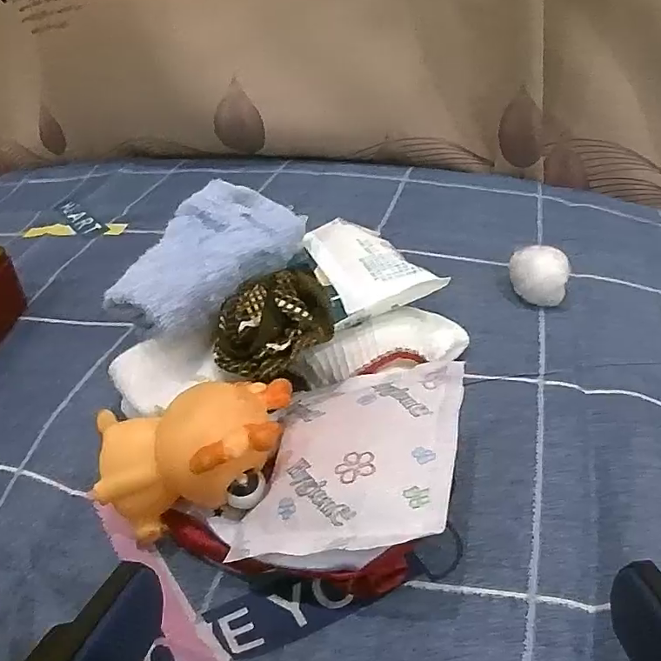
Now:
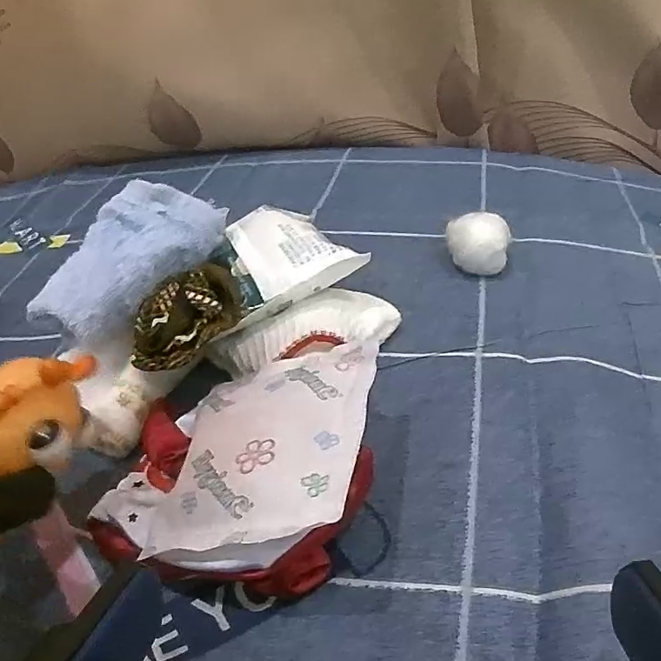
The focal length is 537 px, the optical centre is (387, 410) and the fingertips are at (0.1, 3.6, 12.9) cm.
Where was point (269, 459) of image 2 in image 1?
[370, 471]
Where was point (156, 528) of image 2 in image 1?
[249, 530]
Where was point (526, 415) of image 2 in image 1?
[585, 441]
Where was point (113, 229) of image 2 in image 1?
[195, 225]
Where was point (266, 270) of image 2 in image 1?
[349, 284]
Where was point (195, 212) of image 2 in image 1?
[278, 217]
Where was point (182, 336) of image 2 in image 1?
[274, 344]
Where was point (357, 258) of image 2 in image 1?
[437, 281]
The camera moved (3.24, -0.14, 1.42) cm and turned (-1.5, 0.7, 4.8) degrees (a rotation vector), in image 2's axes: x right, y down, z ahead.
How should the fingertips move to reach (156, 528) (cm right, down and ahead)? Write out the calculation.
Match in image 1: (249, 530)
Lens distortion: too large to triangulate
Depth ≈ 17.1 cm
Right of the camera ≈ -8.0 cm
Down from the camera ≈ 4.1 cm
Offset = (right, down, depth) − fingertips = (-8.0, 4.1, 17.1) − (0.1, 3.6, 12.9) = (-8.1, 0.5, 4.2) cm
Between the fingers? no
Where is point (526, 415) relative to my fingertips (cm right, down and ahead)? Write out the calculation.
Match in image 1: (585, 441)
Lens distortion: too large to triangulate
Depth ≈ 24.0 cm
Right of the camera ≈ 6.4 cm
Down from the camera ≈ 0.2 cm
Offset = (right, down, depth) − fingertips = (6.4, 0.2, 24.0) − (0.1, 3.6, 12.9) = (6.3, -3.4, 11.1) cm
Between the fingers? no
